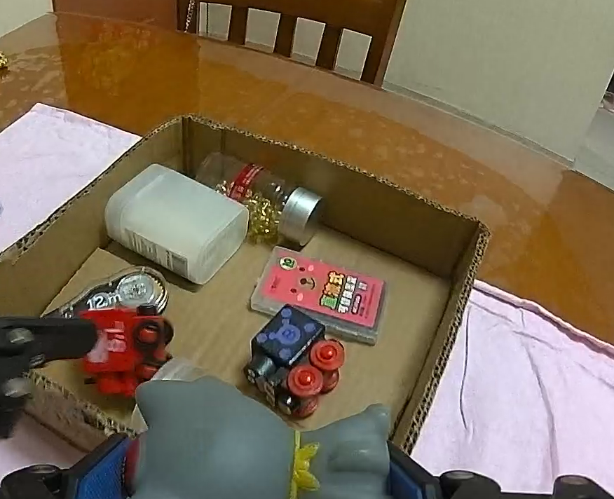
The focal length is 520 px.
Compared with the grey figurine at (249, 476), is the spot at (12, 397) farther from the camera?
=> Yep
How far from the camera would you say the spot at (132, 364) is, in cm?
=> Looks like 27.6 centimetres.
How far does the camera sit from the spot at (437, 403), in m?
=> 0.331 metres from the camera.
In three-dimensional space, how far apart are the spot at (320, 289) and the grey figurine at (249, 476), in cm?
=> Looks like 24.9 centimetres.
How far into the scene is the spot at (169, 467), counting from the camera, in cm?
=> Approximately 10.4 centimetres.
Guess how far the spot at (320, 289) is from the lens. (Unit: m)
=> Roughly 0.353 metres from the viewpoint.
